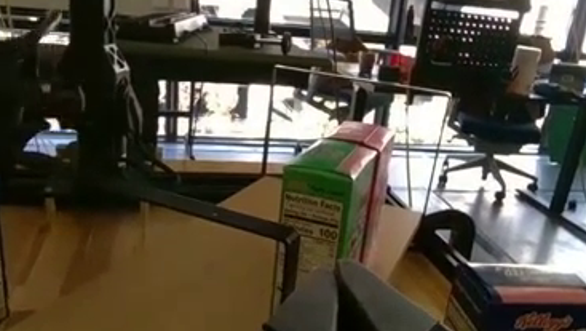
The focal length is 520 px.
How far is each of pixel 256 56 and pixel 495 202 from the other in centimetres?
273.2

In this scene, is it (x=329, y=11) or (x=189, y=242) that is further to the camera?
(x=329, y=11)

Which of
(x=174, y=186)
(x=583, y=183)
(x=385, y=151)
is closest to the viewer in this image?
(x=385, y=151)

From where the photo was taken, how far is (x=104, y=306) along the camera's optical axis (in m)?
0.357

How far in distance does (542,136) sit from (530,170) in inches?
14.39

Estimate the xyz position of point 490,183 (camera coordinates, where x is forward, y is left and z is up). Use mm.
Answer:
(3619, -1380, -125)

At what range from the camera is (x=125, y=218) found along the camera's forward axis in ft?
1.965

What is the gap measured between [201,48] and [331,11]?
8.611ft

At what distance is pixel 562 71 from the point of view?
273.5 cm

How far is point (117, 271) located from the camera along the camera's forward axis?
1.320ft

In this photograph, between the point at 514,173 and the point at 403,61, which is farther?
the point at 514,173

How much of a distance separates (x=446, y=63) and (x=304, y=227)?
7.202 feet

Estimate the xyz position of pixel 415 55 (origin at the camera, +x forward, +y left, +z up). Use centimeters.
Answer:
(232.8, -54.5, 48.6)

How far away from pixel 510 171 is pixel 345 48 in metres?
1.392

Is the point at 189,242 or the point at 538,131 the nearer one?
the point at 189,242

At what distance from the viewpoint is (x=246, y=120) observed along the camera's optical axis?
3.318 m

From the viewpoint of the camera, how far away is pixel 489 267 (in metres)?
0.298

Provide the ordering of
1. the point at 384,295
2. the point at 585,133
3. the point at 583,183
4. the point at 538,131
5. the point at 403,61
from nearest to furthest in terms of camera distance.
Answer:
1. the point at 384,295
2. the point at 403,61
3. the point at 585,133
4. the point at 538,131
5. the point at 583,183

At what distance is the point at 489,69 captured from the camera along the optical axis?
2386 millimetres

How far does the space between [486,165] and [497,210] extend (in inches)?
17.52

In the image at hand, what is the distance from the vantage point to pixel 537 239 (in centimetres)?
282.5

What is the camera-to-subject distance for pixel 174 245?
0.453 meters

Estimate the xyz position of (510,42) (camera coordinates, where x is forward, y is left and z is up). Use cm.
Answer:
(235.8, -97.5, 55.0)
